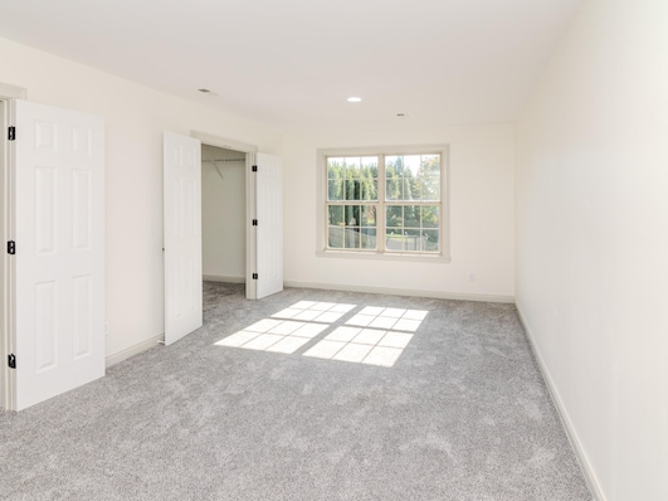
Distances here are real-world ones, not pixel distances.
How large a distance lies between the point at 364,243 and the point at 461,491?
5043mm

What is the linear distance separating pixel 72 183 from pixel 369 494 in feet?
9.19

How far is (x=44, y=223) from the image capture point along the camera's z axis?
294 centimetres

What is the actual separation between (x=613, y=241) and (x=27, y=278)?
3351mm

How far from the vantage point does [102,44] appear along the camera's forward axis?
294cm

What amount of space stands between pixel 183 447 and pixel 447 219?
196 inches

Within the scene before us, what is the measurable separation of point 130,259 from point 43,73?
1597mm

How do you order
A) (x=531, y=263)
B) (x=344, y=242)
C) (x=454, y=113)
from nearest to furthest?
1. (x=531, y=263)
2. (x=454, y=113)
3. (x=344, y=242)

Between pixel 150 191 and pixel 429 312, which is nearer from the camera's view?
pixel 150 191

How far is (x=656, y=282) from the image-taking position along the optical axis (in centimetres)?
148

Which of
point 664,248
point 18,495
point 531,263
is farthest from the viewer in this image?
point 531,263

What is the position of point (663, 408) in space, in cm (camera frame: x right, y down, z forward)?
(100, 48, 142)

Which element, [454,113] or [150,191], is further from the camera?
[454,113]

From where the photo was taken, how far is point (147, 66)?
3.40 m

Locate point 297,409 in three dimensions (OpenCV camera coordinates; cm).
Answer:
(-24, 104, 292)

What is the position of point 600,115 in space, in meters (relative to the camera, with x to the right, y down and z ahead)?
(1.22, -0.62, 2.10)

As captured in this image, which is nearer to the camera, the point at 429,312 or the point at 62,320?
the point at 62,320

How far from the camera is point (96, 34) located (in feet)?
9.07

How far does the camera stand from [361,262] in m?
6.86

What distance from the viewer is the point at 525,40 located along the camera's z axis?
3.03 m

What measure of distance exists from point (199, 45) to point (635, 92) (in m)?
2.57

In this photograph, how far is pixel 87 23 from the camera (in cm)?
259

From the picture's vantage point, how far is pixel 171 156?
4.19m
